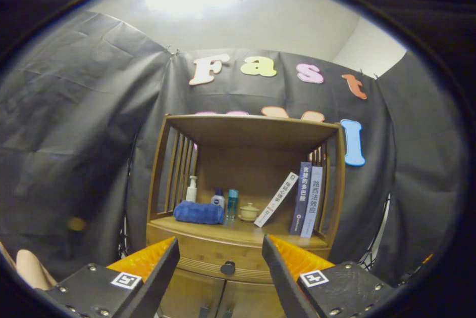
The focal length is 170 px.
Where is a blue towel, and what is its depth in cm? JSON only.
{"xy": [195, 213], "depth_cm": 52.7}
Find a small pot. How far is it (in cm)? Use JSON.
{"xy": [249, 211], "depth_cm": 63.4}
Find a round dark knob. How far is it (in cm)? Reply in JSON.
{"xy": [229, 267], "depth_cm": 36.7}
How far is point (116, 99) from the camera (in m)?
0.628
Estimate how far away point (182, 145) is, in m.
0.640
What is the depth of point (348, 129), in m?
0.730
